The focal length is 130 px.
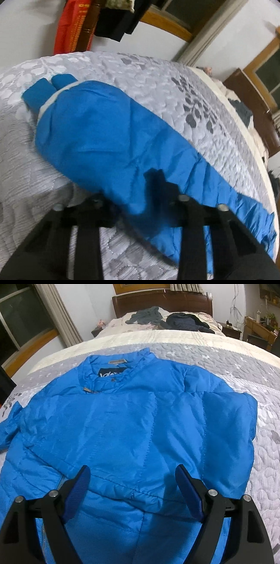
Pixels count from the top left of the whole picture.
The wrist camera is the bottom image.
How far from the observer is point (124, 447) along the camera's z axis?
14.9 centimetres

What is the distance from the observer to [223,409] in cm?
13.6

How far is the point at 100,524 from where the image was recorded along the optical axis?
0.103 metres

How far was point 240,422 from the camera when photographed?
0.384ft

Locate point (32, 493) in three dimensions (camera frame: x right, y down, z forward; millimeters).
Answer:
(-166, 106, 131)

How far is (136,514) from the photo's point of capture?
10.9 centimetres

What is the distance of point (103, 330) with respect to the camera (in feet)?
5.343

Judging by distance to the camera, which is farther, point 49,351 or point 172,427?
point 49,351

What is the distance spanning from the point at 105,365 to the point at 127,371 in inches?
3.07

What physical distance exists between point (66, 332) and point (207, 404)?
2113 mm

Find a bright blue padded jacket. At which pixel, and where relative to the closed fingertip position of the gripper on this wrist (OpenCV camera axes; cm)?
(128,417), offset (-0.9, -5.1, 4.6)

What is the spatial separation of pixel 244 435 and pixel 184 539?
0.401ft

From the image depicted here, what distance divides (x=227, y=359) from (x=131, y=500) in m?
0.361

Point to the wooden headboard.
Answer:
(163, 303)

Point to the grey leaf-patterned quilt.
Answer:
[279, 439]

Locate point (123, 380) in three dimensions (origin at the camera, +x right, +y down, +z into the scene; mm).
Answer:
(-31, -80, 235)

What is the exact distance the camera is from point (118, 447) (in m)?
0.150

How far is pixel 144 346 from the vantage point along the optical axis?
1.089ft

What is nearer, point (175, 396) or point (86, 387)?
point (175, 396)

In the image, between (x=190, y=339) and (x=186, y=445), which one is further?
(x=190, y=339)
